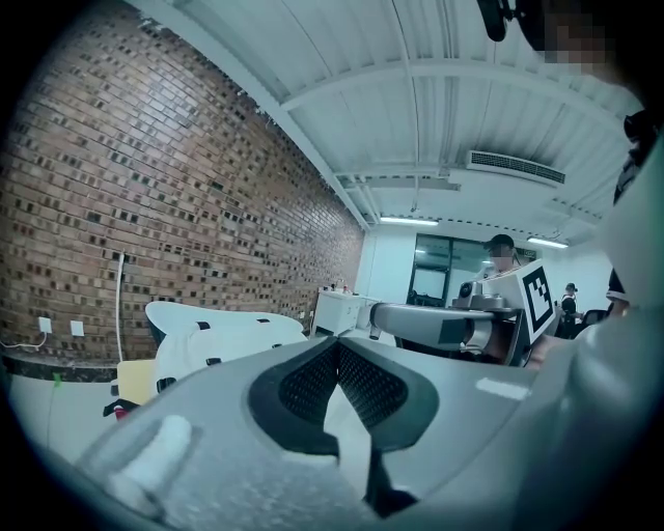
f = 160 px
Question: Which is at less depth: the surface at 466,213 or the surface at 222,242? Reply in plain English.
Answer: The surface at 222,242.

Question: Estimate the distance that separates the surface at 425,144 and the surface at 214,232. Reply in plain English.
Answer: Just about 251.0 centimetres.

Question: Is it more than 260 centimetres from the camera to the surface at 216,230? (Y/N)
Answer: N

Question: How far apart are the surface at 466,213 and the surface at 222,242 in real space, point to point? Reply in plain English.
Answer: ~403.4 centimetres

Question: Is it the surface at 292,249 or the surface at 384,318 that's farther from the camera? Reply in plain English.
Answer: The surface at 292,249 sits farther back.

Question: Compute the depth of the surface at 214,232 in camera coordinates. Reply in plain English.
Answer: About 101.7 centimetres from the camera.

